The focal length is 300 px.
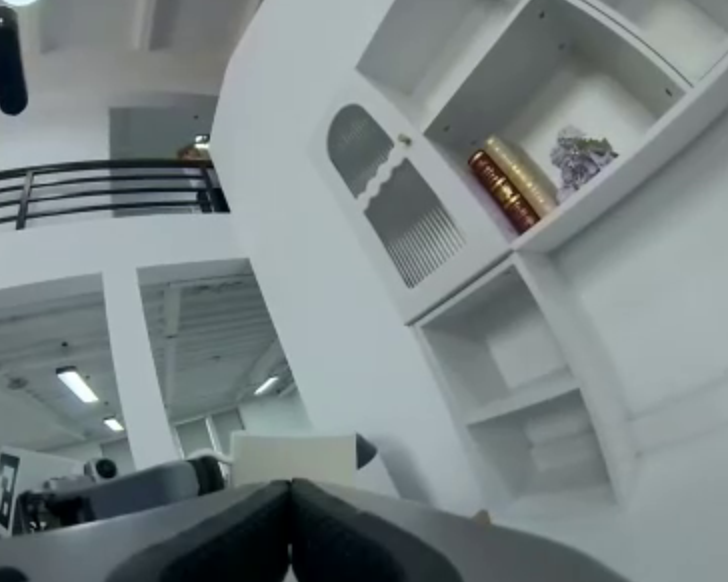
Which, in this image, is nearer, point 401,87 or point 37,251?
point 401,87

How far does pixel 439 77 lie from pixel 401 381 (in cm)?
99.2

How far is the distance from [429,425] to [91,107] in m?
4.260

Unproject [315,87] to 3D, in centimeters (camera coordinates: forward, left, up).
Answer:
(126.6, 18.2, 93.7)

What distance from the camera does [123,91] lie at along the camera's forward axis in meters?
2.363

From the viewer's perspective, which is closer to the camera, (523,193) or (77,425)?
(523,193)

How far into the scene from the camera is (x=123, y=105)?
245.8 centimetres

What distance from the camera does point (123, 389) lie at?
3.636 ft

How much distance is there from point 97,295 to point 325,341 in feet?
6.176

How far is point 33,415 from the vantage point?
7.959 feet

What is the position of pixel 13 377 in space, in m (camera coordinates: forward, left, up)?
(1.740, 3.617, -0.781)

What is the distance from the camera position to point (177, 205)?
219.0 centimetres

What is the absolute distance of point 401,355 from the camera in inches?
42.89

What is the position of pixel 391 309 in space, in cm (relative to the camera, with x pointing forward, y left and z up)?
(111.2, -9.9, -6.4)

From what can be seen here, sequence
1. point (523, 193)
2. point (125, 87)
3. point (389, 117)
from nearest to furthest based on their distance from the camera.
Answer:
point (523, 193) → point (389, 117) → point (125, 87)

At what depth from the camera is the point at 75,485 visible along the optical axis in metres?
0.117

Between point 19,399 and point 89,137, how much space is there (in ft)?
10.885

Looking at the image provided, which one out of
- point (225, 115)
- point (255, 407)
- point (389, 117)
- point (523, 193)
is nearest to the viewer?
point (523, 193)

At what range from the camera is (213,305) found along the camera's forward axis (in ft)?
8.566

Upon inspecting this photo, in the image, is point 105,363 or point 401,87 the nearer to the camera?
point 401,87

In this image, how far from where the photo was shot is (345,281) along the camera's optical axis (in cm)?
128.8

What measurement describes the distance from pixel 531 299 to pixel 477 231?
29.2 cm

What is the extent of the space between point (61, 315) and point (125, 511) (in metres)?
2.748
